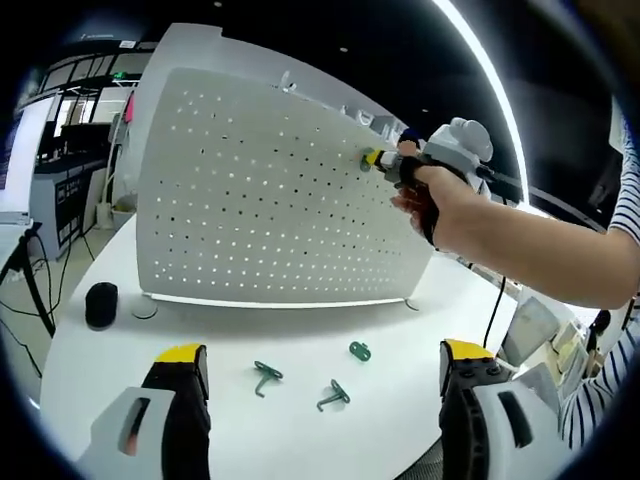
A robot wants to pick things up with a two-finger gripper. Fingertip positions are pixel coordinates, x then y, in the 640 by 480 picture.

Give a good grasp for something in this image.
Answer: [[256, 381], [274, 363]]

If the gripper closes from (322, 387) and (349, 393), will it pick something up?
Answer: Yes

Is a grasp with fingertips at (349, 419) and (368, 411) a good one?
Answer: No

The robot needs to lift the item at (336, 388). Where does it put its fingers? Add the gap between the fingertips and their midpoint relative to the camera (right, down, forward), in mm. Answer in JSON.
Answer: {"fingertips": [[321, 382], [356, 405]], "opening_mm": 63, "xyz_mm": [24, 212, 251]}

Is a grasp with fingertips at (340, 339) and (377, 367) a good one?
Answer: Yes

